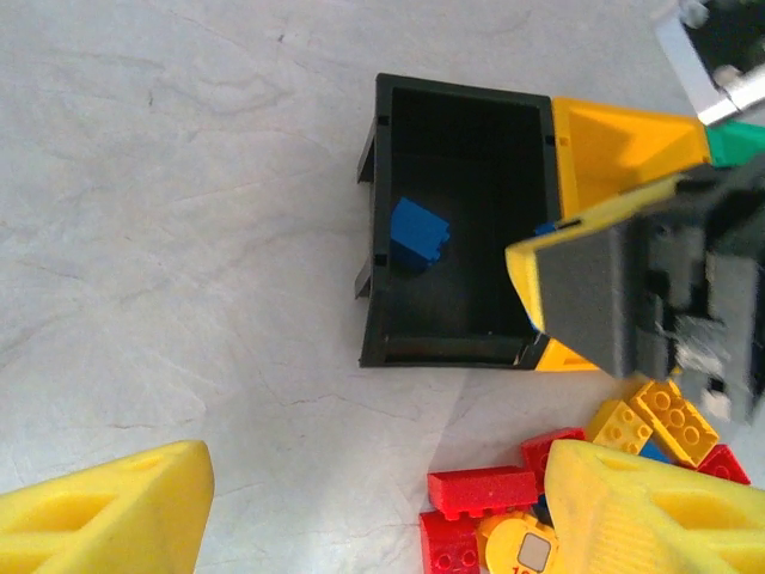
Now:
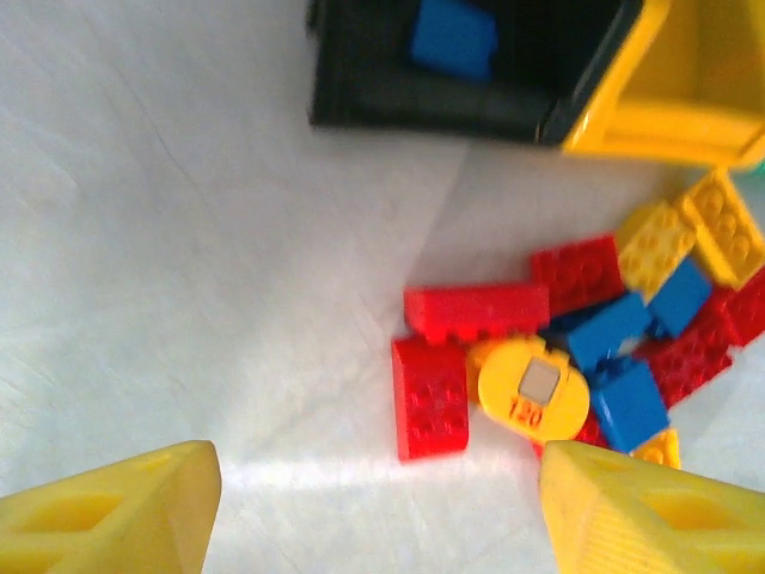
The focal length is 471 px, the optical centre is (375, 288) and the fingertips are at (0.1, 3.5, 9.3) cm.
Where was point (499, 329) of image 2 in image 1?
[500, 508]
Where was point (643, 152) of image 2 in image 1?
[597, 369]
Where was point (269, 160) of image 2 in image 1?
[331, 384]
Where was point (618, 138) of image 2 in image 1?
[576, 362]
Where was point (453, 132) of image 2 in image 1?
[456, 364]
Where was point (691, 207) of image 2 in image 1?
[644, 405]
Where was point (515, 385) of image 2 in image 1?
[515, 556]
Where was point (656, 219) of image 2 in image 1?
[617, 414]
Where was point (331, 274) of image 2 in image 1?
[374, 463]
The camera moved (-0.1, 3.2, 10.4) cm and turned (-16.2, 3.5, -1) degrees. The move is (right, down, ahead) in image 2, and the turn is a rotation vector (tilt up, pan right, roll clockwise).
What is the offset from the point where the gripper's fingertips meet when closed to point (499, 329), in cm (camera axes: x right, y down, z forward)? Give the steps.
Same point in image 1: (500, 508)
Lens distortion: small
With the camera's turn undone = (500, 508) rotated by (16.2, -3.5, 1) degrees = (458, 361)
Disparity in x = 458 − 499 = -41 px
Pixels from centre = 458 − 375 = 83 px
Depth = (focal length × move right − pixels from centre × move ahead) / disparity = (471 × (-0.1) − 83 × 10.4) / (-41) = (-47.1 − 863.2) / (-41) = -910.3 / (-41) = 22.2 cm
Right of the camera = (x − centre x) × depth / focal length = (499 − 375) × 22.2 / 471 = 5.8 cm
Down from the camera = (y − centre y) × depth / focal length = (329 − 288) × 22.2 / 471 = 1.9 cm
From the fingertips = (right, down, depth) − fingertips = (5.8, 1.9, 22.2) − (0.1, 3.5, 9.3) = (5.7, -1.6, 12.9) cm
Between the fingers? no
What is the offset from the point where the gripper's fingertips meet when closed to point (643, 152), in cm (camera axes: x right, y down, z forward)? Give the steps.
Same point in image 1: (597, 369)
Lens distortion: small
With the camera's turn undone = (597, 369) rotated by (16.2, -3.5, 1) degrees = (561, 238)
Disparity in y = 238 − 152 = 86 px
Pixels from centre = 238 − 288 = -50 px
Depth = (focal length × move down − pixels from centre × move ahead) / disparity = (471 × 3.2 − (-50) × 10.4) / 86 = (1507.2 − (-520)) / 86 = 2027.2 / 86 = 23.6 cm
Right of the camera ≈ 13.6 cm
Down from the camera ≈ -6.9 cm
From the fingertips = (right, down, depth) − fingertips = (13.6, -6.9, 23.6) − (0.1, 3.5, 9.3) = (13.5, -10.4, 14.3) cm
Between the fingers? no
